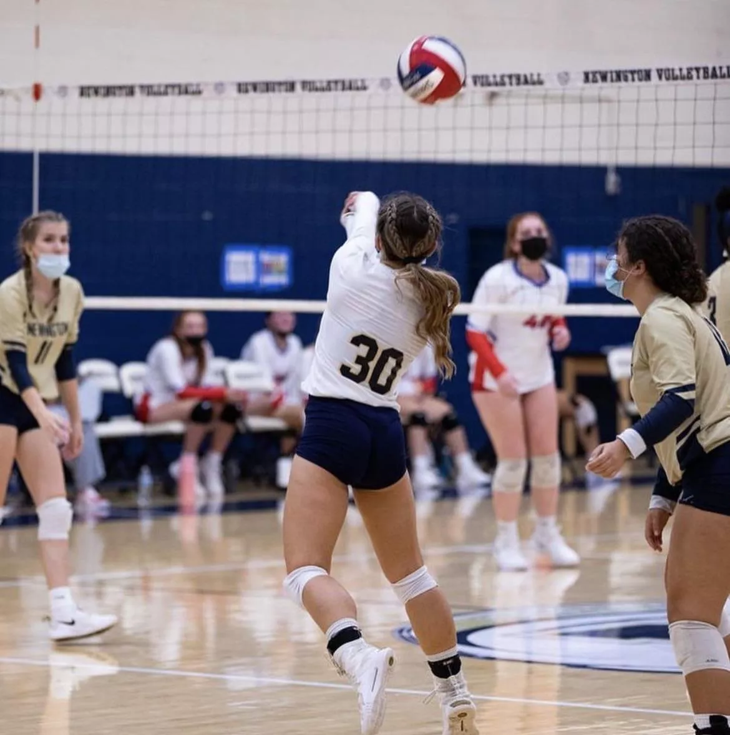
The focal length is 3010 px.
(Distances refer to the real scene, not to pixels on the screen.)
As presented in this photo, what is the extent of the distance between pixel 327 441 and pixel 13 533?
37.2ft

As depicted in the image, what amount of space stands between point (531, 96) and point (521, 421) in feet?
6.61

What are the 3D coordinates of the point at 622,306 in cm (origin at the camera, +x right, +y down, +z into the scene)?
(130, -31, 1520)

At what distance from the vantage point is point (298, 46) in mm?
17489

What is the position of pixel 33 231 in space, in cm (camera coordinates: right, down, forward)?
(-137, -56, 1245)

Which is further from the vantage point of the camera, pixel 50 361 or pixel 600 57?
pixel 600 57

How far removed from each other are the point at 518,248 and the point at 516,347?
0.55 metres

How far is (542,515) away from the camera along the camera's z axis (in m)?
16.9

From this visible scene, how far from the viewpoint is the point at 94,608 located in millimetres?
14109

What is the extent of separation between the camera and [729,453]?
25.7 ft

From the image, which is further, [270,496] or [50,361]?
[270,496]

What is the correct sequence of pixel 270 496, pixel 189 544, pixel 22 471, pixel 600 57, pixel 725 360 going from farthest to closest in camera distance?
1. pixel 270 496
2. pixel 189 544
3. pixel 600 57
4. pixel 22 471
5. pixel 725 360

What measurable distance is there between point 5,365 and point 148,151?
832 cm

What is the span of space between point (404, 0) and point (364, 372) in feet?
26.2

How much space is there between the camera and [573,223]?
104ft

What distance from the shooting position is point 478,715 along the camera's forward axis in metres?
9.68

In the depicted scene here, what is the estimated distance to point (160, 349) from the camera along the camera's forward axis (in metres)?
24.5

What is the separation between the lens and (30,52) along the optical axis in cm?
1743

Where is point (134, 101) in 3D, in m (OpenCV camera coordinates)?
(-1.50, -1.73, 19.52)

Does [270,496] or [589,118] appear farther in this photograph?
[270,496]

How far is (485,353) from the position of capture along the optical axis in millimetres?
16199

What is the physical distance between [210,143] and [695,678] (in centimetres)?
1379

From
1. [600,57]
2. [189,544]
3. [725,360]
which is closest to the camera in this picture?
[725,360]
